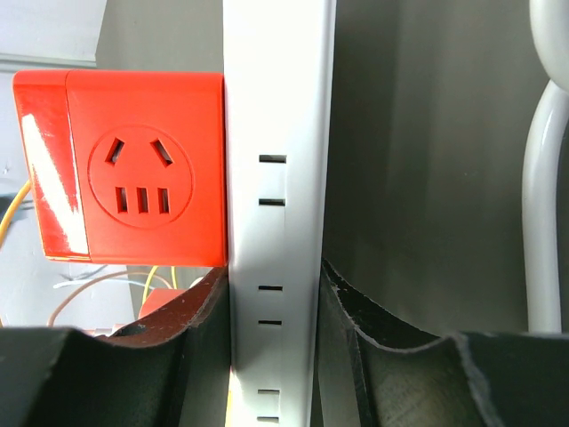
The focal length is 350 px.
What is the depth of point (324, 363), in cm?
10.9
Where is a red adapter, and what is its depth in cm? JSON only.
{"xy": [123, 146], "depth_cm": 10.1}
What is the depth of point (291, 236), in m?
0.108
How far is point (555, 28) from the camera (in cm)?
8.0
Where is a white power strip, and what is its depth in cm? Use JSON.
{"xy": [277, 42], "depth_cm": 9.1}
